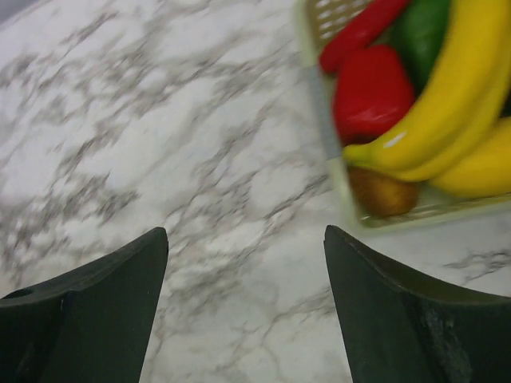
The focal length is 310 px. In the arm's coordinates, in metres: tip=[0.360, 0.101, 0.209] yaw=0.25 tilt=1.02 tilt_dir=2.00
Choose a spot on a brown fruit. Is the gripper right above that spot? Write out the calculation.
Brown fruit: pixel (386, 197)
Where the gripper would land: (304, 232)
Gap right in the picture ≈ 0.078 m
Gap up in the picture ≈ 0.029 m
Picture right, in the arm's axes = (cos(yaw), sin(yaw)) = (cos(0.25), sin(0.25)) = (0.969, 0.247)
Picture up, in the arm's axes = (-sin(yaw), cos(yaw)) = (-0.247, 0.969)
Move = gap right × picture right + gap up × picture up = 0.078 × (0.969, 0.247) + 0.029 × (-0.247, 0.969) = (0.068, 0.047) m
Goal = tip + move = (0.360, 0.101) + (0.068, 0.047) = (0.428, 0.148) m
Length of the move = √(0.068² + 0.047²) = 0.083 m
Lined up (within 0.02 m)? 0.083 ≥ 0.02, so no
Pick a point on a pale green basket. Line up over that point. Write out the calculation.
Pale green basket: pixel (318, 17)
Where the gripper would land: (304, 232)
Gap right in the picture ≈ 0.029 m
Gap up in the picture ≈ 0.197 m
Picture right, in the arm's axes = (cos(yaw), sin(yaw)) = (cos(0.25), sin(0.25)) = (0.969, 0.247)
Picture up, in the arm's axes = (-sin(yaw), cos(yaw)) = (-0.247, 0.969)
Move = gap right × picture right + gap up × picture up = 0.029 × (0.969, 0.247) + 0.197 × (-0.247, 0.969) = (-0.021, 0.198) m
Goal = tip + move = (0.360, 0.101) + (-0.021, 0.198) = (0.339, 0.299) m
Length of the move = √((-0.021)² + 0.198²) = 0.199 m
Already lined up (within 0.02 m)? 0.199 ≥ 0.02, so no
